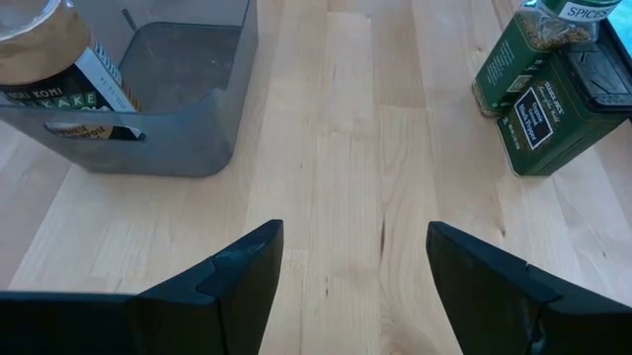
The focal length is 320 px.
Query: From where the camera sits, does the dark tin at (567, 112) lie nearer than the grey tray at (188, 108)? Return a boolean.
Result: false
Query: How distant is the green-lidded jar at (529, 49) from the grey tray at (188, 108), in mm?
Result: 232 mm
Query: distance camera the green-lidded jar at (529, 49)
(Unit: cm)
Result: 22.3 cm
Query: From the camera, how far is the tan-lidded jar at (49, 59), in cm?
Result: 16.1 cm
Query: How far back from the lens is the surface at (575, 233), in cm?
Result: 23.8 cm
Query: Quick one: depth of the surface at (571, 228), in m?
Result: 0.239 m
